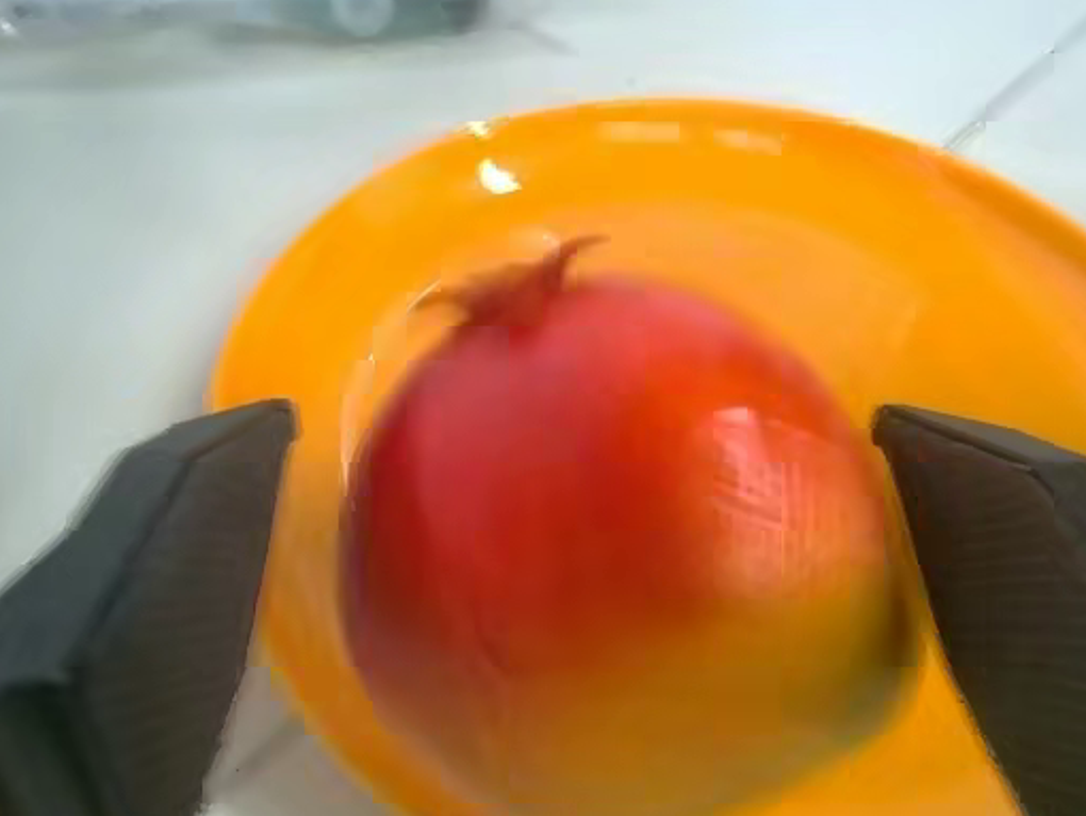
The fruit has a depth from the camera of 7.8 centimeters.
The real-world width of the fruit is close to 6.1 centimeters.
